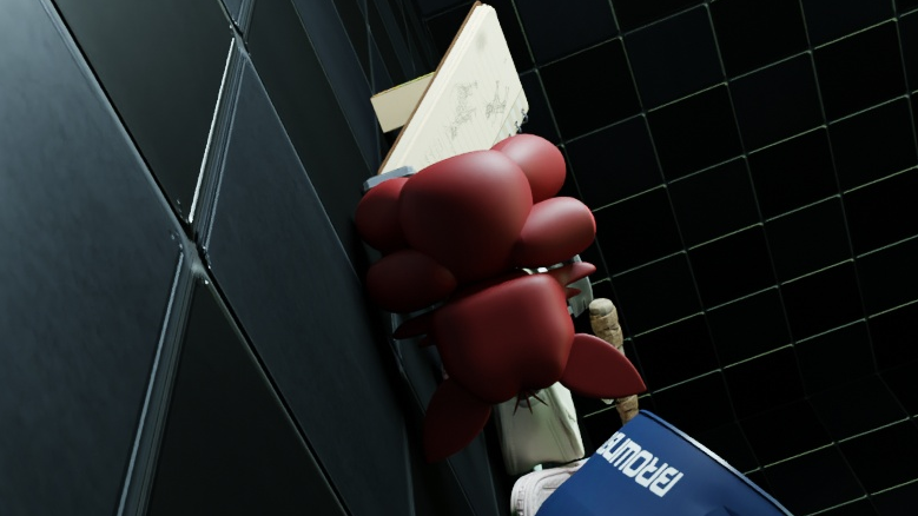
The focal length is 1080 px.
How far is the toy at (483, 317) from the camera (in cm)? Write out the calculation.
Opposite edges: (517, 134), (607, 398)
Real size ≈ 19.0 cm
Size in the image = √((607 - 517)² + (398 - 134)²) = 279 px
Depth = focal length · real size / size in the image = 1080 · 19.0 / 279 = 73.5 cm
